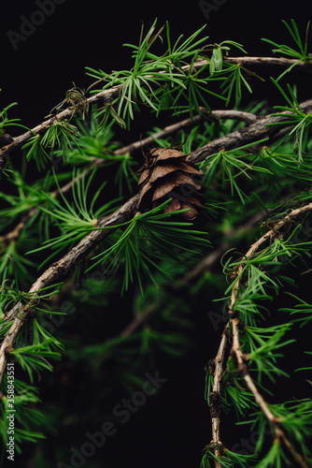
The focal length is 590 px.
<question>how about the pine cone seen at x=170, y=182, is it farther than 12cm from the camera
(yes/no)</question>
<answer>yes</answer>
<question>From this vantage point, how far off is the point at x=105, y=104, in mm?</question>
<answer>215</answer>
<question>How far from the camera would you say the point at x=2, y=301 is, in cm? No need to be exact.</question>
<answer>22</answer>
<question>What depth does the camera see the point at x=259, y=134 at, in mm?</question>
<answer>232</answer>
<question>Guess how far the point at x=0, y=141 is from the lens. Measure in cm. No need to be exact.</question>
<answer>21</answer>
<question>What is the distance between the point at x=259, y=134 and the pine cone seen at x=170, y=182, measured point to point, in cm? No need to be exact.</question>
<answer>4</answer>
